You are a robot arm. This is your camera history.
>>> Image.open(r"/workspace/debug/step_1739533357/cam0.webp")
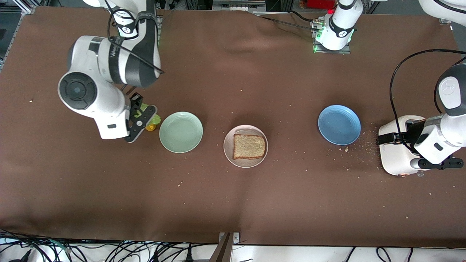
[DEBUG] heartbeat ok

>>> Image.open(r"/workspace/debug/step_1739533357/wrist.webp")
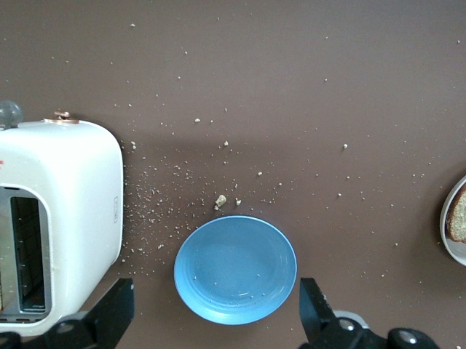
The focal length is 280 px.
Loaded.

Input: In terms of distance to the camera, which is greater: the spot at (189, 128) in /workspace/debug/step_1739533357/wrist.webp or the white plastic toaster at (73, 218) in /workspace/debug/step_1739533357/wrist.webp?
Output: The spot at (189, 128) in /workspace/debug/step_1739533357/wrist.webp sits farther back.
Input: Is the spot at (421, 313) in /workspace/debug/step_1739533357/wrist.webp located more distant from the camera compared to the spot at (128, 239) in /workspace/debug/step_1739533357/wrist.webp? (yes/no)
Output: Yes
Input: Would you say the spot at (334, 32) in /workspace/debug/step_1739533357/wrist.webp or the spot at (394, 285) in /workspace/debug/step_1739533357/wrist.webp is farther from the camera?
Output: I'd go with the spot at (394, 285) in /workspace/debug/step_1739533357/wrist.webp.
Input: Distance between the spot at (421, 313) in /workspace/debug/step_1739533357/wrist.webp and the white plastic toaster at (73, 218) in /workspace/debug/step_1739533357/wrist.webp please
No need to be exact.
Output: My estimate is 608 millimeters.
